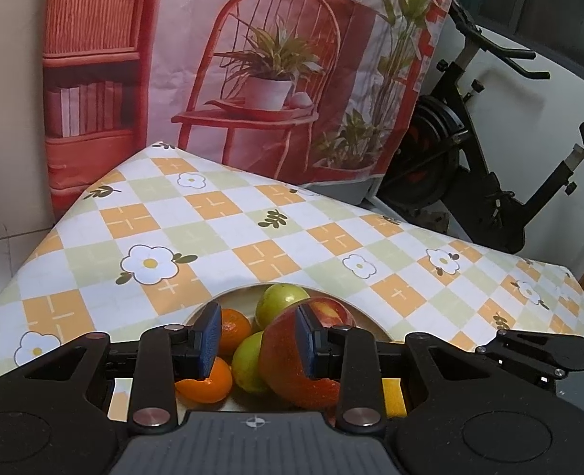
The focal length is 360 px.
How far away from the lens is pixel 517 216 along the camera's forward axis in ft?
3.675

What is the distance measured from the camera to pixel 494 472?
4.1 cm

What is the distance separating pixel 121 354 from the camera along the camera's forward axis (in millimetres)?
89

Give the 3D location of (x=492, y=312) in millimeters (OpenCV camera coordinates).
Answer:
(269, 99, 415)

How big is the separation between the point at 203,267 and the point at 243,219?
0.335ft

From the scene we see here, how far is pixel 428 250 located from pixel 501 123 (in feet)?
4.011

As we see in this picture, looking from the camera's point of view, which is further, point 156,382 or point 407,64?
point 407,64

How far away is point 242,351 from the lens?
22.9 centimetres

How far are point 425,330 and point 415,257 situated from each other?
13.5cm

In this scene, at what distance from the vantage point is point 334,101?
0.996 meters

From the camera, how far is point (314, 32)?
2.598ft

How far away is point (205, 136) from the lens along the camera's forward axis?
797 millimetres

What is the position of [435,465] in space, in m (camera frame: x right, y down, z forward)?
(0.024, 0.037, 0.046)

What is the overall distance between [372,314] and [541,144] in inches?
53.97

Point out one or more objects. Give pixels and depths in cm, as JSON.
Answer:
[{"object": "exercise bike", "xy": [479, 172], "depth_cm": 121.6}]

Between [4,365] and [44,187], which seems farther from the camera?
[44,187]

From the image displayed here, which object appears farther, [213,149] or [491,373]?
[213,149]

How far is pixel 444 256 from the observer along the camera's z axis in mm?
493
